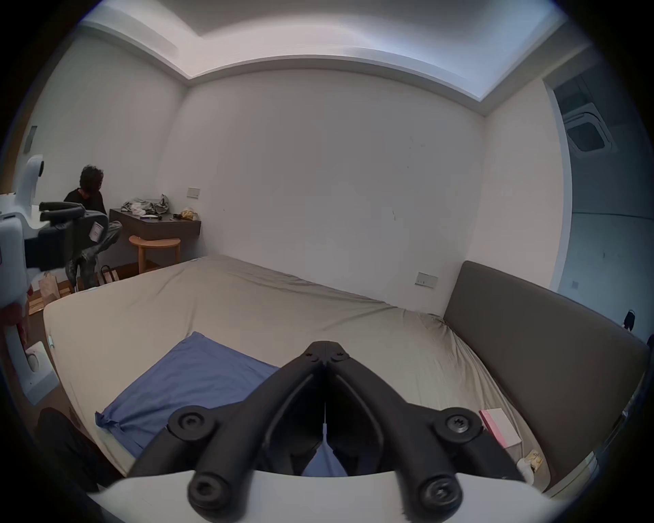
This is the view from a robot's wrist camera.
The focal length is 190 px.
Ranking the spot at (189,139) and the spot at (375,337) by distance from the camera, which comes out farther? Format: JSON Answer: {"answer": "spot at (189,139)"}
What's the distance from my viewpoint to the spot at (444,269)? Give it in cm. Format: JSON Answer: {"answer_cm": 133.2}
how far is it the spot at (352,321) to the spot at (182,189)
Give it in cm. Format: JSON Answer: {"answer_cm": 198.1}
Which of the spot at (235,396) or the spot at (352,321) is the shorter distance from the camera? Format: JSON Answer: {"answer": "spot at (235,396)"}
How much distance separates the camera from the spot at (248,283)? Give it in cm. Format: JSON Answer: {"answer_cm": 114.3}
Estimate the distance from the camera to the spot at (182,189). Give it in cm. Format: JSON Answer: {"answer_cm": 151.7}
